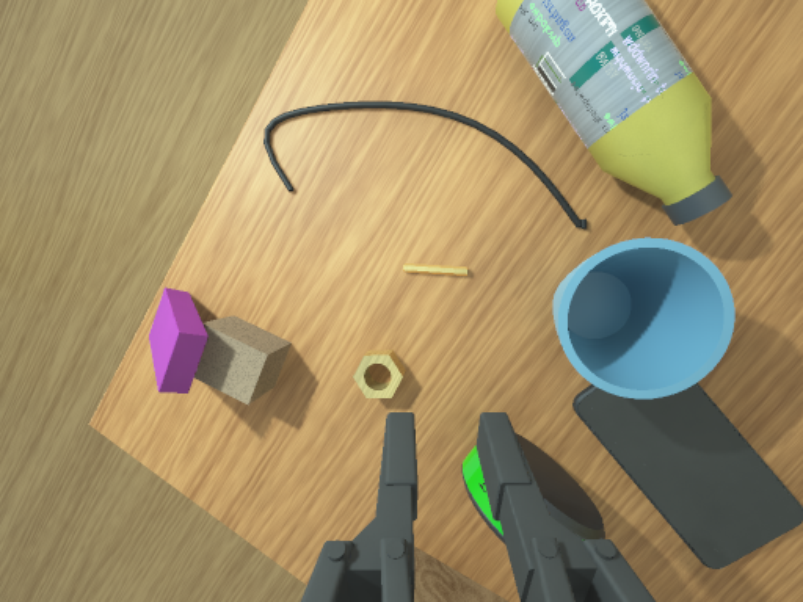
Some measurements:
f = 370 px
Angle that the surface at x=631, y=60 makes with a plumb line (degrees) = 82 degrees
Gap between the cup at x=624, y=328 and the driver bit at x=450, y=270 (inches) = 2.3 inches
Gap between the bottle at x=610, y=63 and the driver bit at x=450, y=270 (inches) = 4.0 inches
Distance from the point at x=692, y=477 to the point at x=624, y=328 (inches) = 4.5 inches
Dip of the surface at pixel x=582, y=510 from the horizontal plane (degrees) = 90 degrees
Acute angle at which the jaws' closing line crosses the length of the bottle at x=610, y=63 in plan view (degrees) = 55 degrees
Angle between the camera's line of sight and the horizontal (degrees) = 80 degrees
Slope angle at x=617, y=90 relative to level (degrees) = 31 degrees
